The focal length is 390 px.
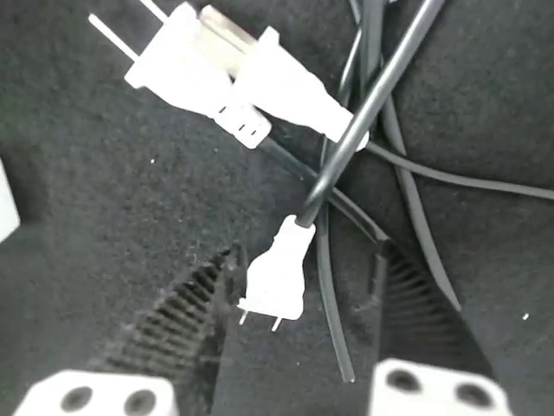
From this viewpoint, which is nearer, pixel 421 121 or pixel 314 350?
pixel 421 121

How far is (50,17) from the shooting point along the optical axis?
10.6 centimetres

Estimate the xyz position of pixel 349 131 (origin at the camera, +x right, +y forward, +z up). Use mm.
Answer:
(21, 106, 19)

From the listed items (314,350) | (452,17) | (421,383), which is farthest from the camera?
(314,350)

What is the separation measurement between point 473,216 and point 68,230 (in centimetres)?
13.4

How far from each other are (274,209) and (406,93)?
0.052m

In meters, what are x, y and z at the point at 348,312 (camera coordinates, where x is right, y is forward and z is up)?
(0.028, 0.144, -0.040)

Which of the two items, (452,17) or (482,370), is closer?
(482,370)

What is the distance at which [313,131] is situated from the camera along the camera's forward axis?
0.115 metres

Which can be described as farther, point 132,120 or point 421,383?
point 132,120

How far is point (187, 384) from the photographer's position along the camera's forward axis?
0.263 feet

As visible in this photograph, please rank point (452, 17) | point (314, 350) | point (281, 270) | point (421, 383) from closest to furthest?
point (421, 383) → point (452, 17) → point (281, 270) → point (314, 350)

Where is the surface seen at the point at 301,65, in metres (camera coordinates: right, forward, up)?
(0.008, 0.102, 0.036)

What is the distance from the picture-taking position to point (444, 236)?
129mm

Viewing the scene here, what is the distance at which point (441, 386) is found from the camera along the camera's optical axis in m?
0.074

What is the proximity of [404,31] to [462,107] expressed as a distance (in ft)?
0.089

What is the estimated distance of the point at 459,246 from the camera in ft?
0.427

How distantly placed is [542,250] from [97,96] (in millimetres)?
148

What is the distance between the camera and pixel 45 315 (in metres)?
0.152

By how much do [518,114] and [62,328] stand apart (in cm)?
17.3

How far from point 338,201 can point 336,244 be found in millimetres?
18

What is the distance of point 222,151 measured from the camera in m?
0.120

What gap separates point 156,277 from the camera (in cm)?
14.1
